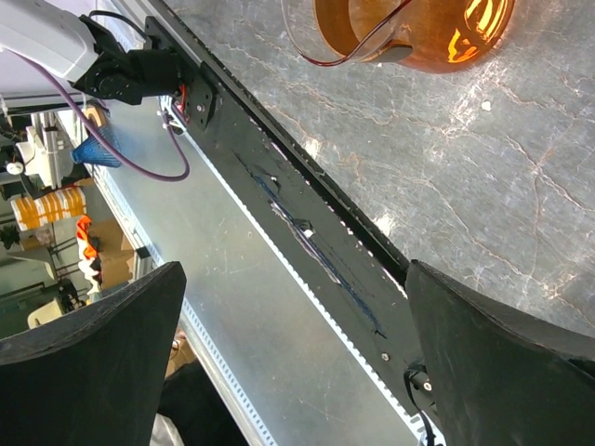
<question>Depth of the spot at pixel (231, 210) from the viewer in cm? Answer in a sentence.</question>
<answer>The spot at pixel (231, 210) lies at roughly 58.5 cm from the camera.</answer>
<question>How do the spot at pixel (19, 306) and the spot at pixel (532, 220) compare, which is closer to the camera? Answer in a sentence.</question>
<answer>Of the two, the spot at pixel (19, 306) and the spot at pixel (532, 220), the one nearest the camera is the spot at pixel (532, 220).</answer>
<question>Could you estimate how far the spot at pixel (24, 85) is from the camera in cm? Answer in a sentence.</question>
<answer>The distance from the camera to the spot at pixel (24, 85) is 75.5 cm.</answer>
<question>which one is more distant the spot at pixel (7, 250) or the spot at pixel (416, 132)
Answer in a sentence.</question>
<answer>Of the spot at pixel (7, 250) and the spot at pixel (416, 132), the more remote from the camera is the spot at pixel (7, 250).</answer>
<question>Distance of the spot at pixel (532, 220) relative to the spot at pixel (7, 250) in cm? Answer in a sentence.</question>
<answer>In the real scene, the spot at pixel (7, 250) and the spot at pixel (532, 220) are separated by 650.3 cm, point to point.</answer>
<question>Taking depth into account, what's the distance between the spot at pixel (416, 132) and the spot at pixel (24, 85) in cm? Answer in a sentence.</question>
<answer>A string stretched from the spot at pixel (416, 132) to the spot at pixel (24, 85) would measure 77.0 cm.</answer>
